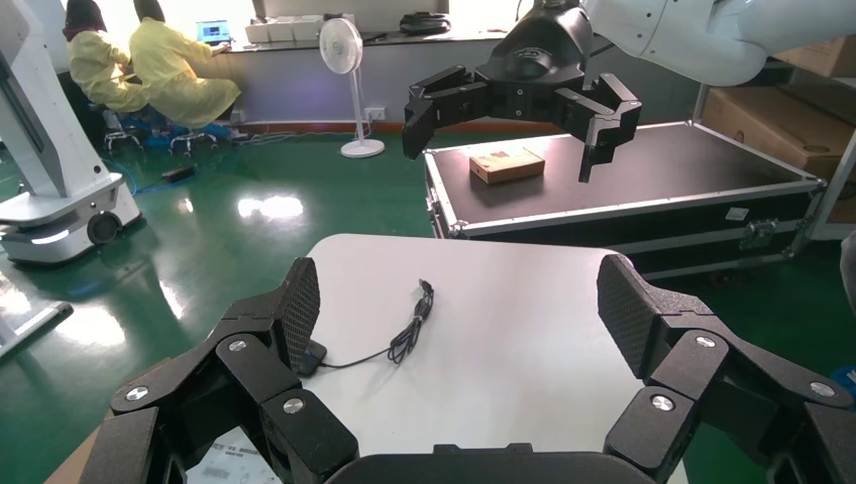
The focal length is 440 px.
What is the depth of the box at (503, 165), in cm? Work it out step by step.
Real span ≈ 28.6 cm
Edges: (472, 171), (544, 159)
Apparent span = √((544 − 472)² + (171 − 159)²) = 73 px
Distance = focal length × real span / apparent span = 440 × 28.6 / 73 = 172.4 cm
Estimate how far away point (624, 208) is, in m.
1.50
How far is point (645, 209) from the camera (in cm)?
152.0
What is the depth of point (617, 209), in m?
1.49
